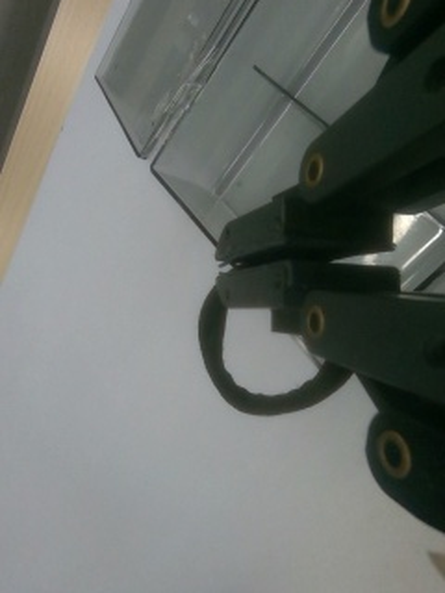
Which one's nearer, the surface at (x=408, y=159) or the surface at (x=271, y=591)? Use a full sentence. Of the surface at (x=408, y=159) and the surface at (x=271, y=591), the camera is closer to the surface at (x=408, y=159).
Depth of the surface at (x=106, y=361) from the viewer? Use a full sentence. The camera sees the surface at (x=106, y=361) at a depth of 10.9in.
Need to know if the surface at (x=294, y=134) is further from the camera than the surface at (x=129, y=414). no
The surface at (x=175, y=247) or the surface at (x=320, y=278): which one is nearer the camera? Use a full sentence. Of the surface at (x=175, y=247) and the surface at (x=320, y=278), nearest the camera position is the surface at (x=320, y=278).
